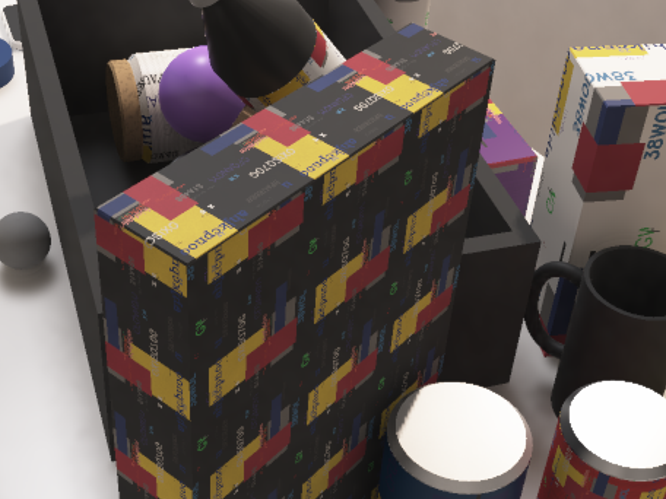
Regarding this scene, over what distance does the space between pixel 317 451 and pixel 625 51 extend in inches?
12.52

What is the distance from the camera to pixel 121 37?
3.098ft

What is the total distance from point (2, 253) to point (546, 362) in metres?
0.375

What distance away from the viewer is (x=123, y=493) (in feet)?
1.762

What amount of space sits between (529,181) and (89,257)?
0.347 m

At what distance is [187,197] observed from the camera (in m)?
0.443

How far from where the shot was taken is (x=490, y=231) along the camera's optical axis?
2.414 ft

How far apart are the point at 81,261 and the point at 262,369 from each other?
230 mm

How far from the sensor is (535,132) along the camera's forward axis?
1.478m

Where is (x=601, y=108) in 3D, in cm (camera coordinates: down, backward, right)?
(-8.0, -67.6, 15.3)

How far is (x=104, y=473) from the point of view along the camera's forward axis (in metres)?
0.697

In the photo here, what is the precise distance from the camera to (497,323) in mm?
733

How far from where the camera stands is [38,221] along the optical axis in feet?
2.683

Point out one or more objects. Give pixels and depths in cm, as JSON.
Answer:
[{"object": "ball", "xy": [21, 240], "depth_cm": 80.4}]

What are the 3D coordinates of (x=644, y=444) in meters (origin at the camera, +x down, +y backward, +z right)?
(0.096, -0.577, 0.153)
